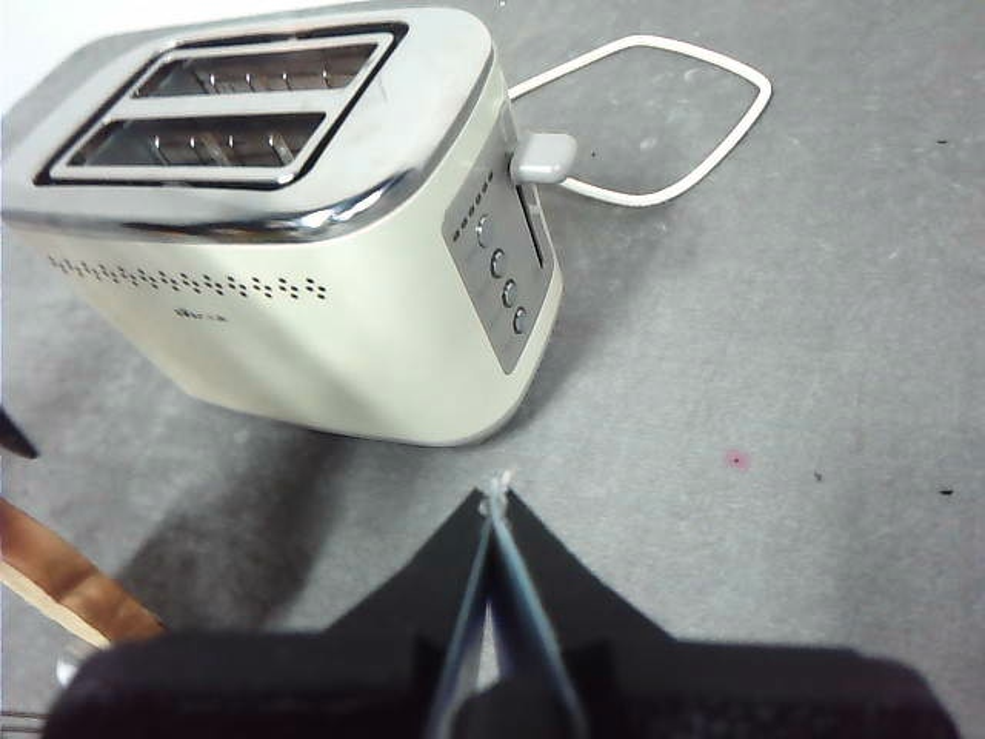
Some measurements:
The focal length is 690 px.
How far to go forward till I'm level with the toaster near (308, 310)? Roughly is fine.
around 17 cm
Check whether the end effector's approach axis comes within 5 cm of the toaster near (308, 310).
no
